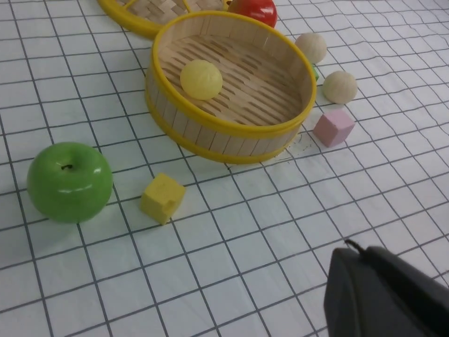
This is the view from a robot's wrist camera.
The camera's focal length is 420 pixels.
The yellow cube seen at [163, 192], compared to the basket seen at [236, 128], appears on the left side in the image.
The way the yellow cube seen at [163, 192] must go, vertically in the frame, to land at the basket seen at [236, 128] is up.
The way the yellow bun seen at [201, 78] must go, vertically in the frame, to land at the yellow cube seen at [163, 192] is down.
